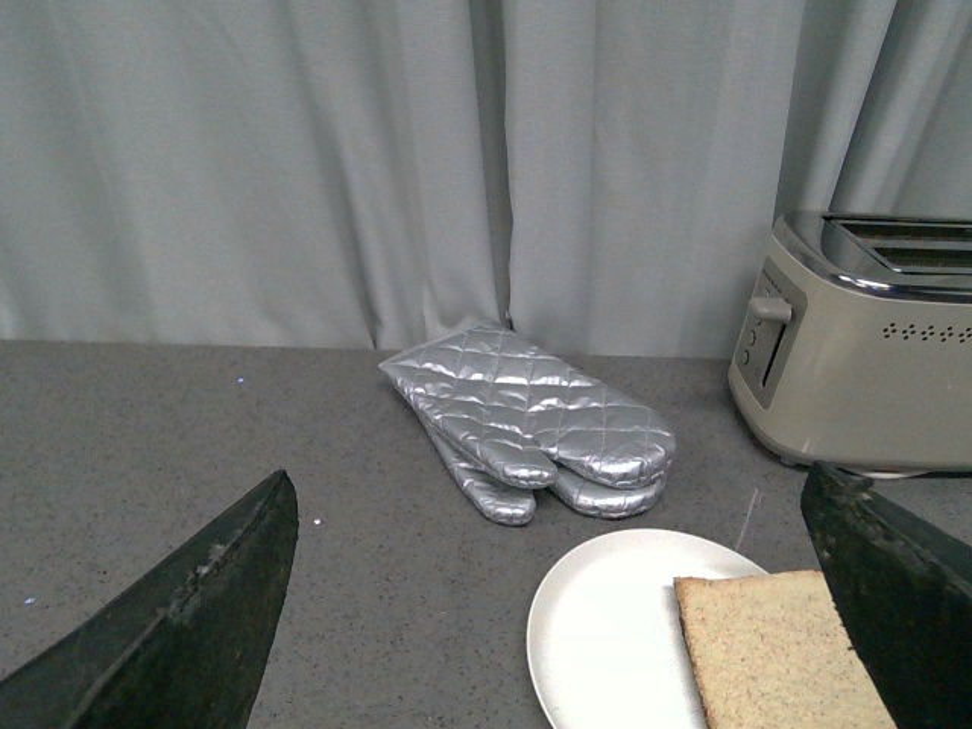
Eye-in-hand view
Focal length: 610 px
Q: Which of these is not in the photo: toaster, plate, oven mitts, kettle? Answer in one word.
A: Kettle
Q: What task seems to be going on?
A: Probably picking up bread for toasting
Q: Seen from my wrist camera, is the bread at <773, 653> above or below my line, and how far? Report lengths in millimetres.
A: Down by 263 mm.
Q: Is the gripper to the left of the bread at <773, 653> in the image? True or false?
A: True.
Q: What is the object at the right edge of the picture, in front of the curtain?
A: A beige and silver toaster
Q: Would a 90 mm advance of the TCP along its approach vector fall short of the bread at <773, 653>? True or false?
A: True.
